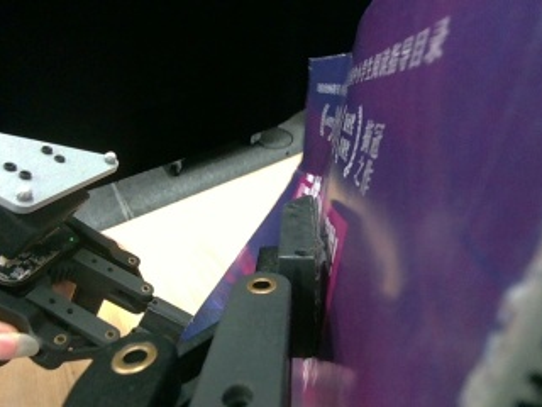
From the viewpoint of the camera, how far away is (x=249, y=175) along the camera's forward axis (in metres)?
0.496

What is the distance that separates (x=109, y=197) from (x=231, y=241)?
1295 millimetres

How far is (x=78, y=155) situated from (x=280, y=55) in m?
1.411

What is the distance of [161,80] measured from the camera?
129.2 centimetres

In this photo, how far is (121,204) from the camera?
59.02 inches

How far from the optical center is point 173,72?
1295 mm

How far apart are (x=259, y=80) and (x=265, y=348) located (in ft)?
5.023

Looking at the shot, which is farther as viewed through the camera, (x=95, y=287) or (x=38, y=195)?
(x=95, y=287)

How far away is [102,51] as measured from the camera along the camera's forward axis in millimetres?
1143

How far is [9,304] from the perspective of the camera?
18.6cm

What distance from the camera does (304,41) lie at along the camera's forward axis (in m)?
1.492

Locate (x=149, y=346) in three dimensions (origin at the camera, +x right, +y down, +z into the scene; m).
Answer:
(-0.020, 0.024, 0.064)

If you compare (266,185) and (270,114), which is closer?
(266,185)

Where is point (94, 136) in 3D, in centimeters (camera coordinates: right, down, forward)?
(-58.8, -22.4, 128.0)

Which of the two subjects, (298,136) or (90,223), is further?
(298,136)

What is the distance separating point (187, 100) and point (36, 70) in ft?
1.517

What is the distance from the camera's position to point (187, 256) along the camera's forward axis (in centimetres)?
38.6
